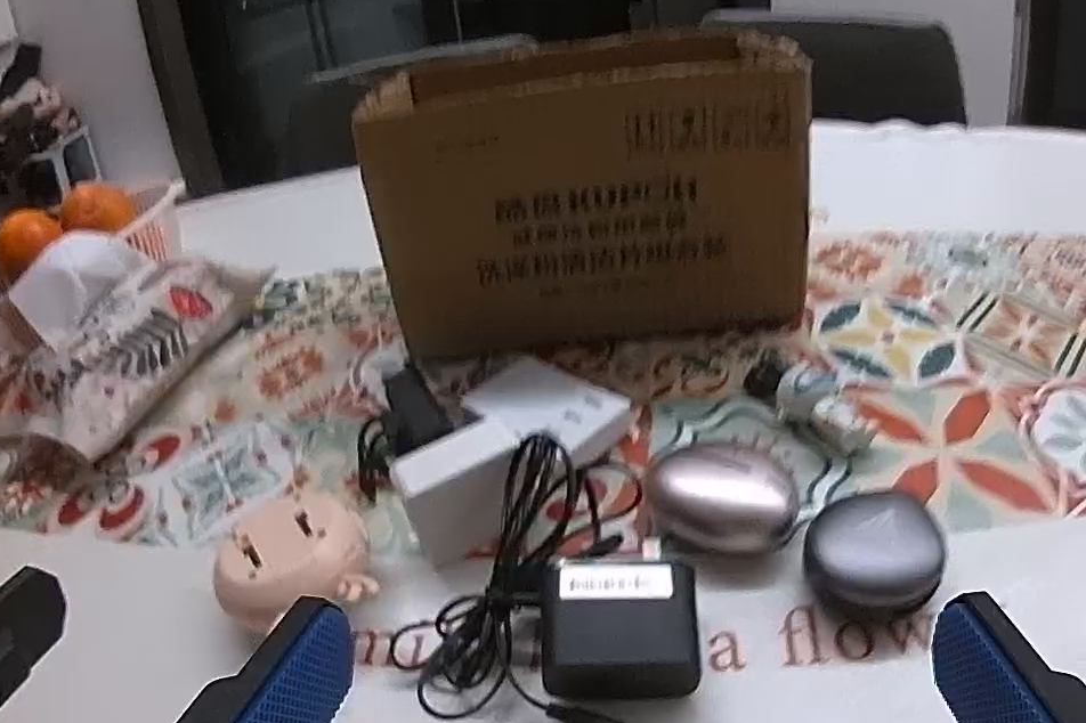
How much is the width of the black adapter at [620, 624] in inches?
2.0 inches

If I drew a straight line from the small figurine at [297, 547] to the brown cardboard box at [614, 187], how long would it be in inches?
8.7 inches

From the camera's point of view, which is nearer: the brown cardboard box at [614, 187] or the black adapter at [620, 624]?
The black adapter is nearer.

